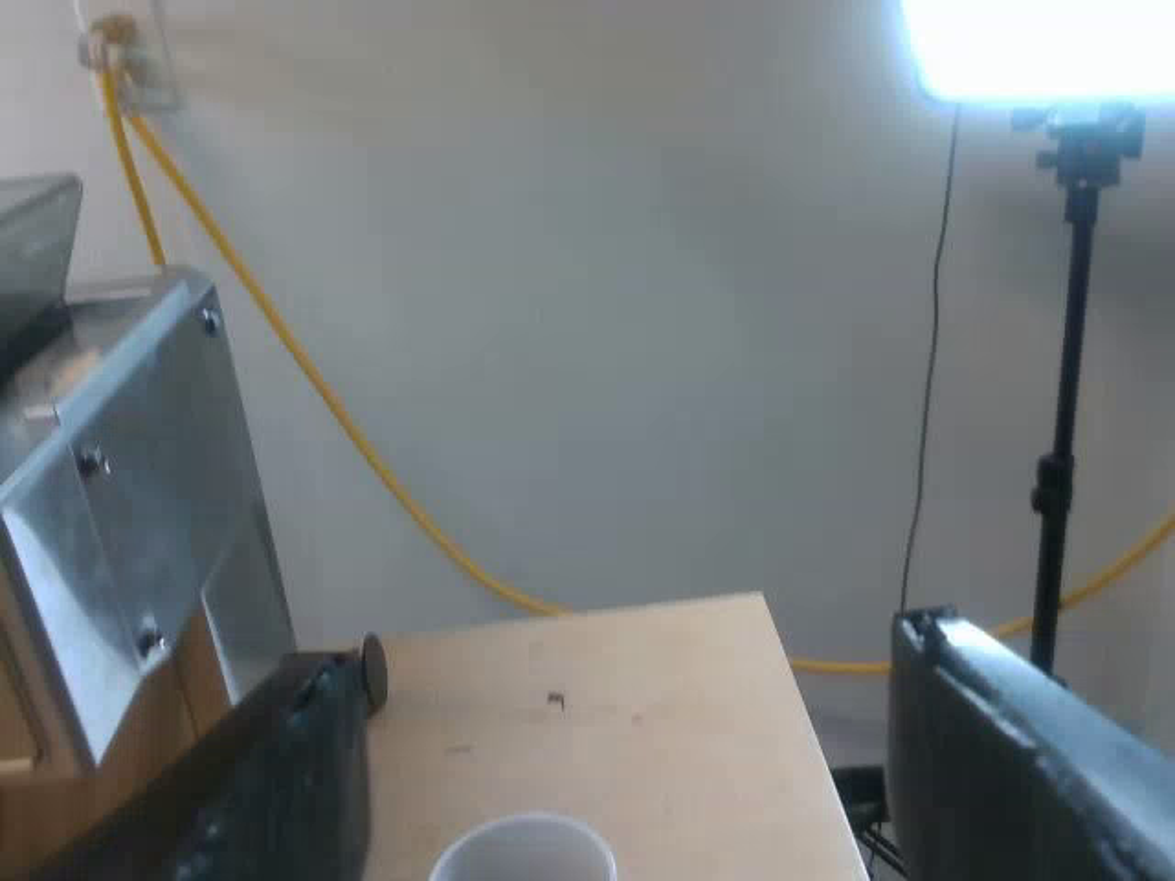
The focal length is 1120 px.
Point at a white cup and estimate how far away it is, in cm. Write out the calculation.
Position in the image: (522, 848)
Endpoints: (450, 847), (608, 847)
Size in pixels = 608 - 450 = 158 px
True size ≈ 6.9 cm
Distance from the camera = focal length · true size / size in pixels = 1120 · 6.9 / 158 = 48.9 cm
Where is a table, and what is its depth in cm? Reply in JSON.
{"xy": [643, 680], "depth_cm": 75.5}
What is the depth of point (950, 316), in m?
1.296
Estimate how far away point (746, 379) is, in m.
1.309
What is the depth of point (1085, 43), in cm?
89.2
